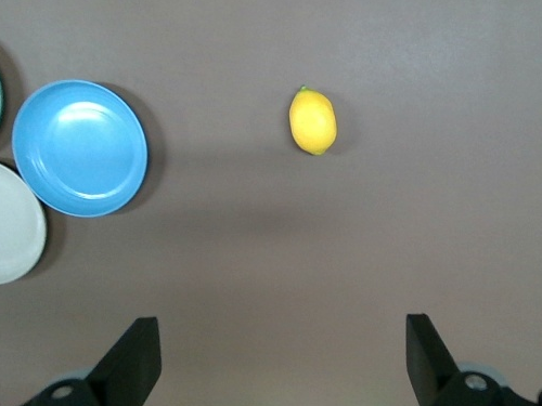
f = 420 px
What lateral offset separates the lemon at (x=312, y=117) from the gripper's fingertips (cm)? 1.6 to the right
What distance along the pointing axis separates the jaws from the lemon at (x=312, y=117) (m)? 0.380
